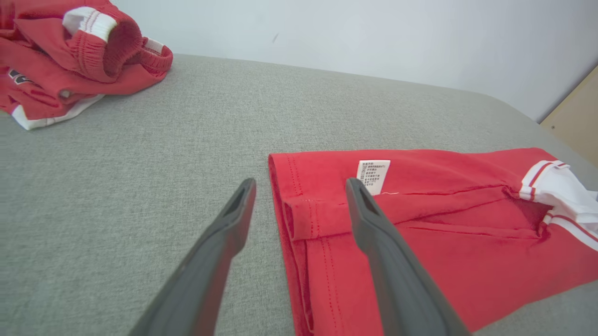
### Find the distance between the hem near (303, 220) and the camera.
Estimated at 154mm.

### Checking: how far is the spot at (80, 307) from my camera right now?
Maybe 114mm.

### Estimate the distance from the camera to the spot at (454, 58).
I'd say 615mm.

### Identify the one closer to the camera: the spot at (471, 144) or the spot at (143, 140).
The spot at (143, 140).

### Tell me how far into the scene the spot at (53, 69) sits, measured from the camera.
174mm.

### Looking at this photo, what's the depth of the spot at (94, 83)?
Estimated at 192mm.

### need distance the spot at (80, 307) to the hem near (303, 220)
Somewhere around 133mm.

